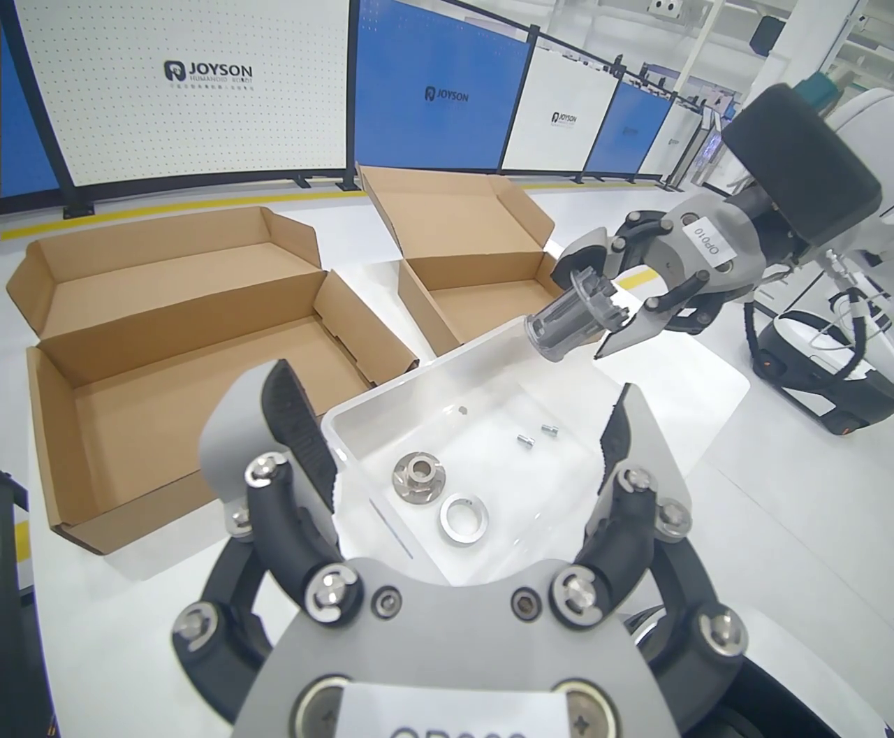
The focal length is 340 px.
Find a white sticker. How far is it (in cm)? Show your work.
Pixel: (702, 231)
Edge pixels: (694, 222), (725, 261)
Apparent size = sqrt((725 - 694)**2 + (261 - 222)**2) = 50 px
Physical size ~ 3.3 cm
Depth = focal length * physical size / apparent size = 340 * 3.3 / 50 = 22.4 cm
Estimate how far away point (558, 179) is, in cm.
310.1
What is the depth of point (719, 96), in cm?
321.9
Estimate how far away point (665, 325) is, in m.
0.23
